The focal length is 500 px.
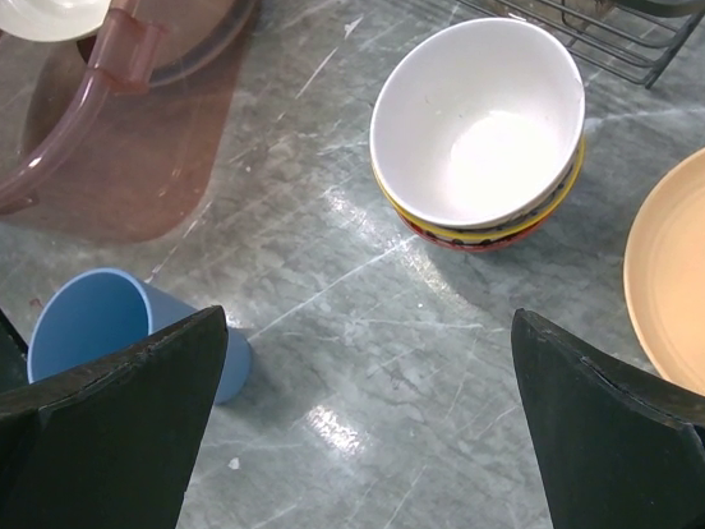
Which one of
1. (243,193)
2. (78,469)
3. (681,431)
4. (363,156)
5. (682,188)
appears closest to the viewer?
(681,431)

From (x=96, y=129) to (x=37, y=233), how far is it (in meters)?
0.245

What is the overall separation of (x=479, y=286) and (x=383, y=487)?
0.498 feet

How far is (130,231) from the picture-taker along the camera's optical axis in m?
0.478

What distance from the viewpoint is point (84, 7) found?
17.29 inches

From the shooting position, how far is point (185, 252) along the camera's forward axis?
450 millimetres

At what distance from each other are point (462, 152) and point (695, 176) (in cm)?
15.0

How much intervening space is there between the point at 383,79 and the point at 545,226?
0.626ft

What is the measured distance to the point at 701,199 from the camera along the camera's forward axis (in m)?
0.307

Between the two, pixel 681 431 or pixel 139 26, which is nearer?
pixel 681 431

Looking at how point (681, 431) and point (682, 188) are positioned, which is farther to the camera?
point (682, 188)

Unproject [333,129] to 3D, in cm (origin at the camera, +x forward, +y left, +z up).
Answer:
(43.3, 1.6, 11.6)

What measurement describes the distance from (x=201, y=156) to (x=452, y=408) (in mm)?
319

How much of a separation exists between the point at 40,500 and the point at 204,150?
435mm

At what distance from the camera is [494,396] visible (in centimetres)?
33.0

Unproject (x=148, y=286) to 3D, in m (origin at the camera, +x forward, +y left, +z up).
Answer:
(0.298, 0.118, -0.013)

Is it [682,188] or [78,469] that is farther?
[682,188]

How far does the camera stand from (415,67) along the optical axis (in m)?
0.289

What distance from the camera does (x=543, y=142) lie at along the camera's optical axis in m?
0.271

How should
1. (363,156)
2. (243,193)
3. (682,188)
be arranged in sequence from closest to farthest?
(682,188) < (363,156) < (243,193)

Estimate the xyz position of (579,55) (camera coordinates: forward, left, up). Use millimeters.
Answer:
(371, -174, 160)

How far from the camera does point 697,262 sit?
0.302 metres

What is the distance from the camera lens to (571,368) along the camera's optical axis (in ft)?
0.325
